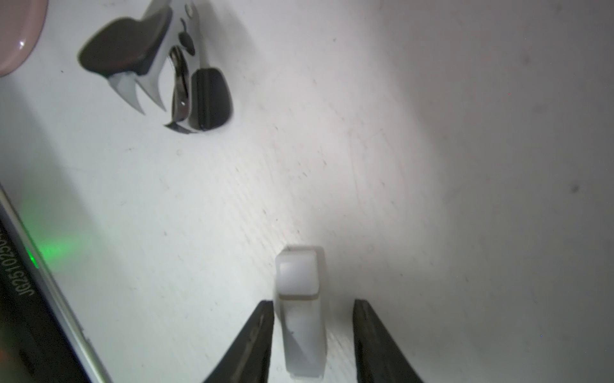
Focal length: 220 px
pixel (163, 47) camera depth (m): 0.071
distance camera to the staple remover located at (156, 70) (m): 0.076
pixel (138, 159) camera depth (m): 0.097
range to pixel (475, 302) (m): 0.080
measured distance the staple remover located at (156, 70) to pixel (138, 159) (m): 0.041
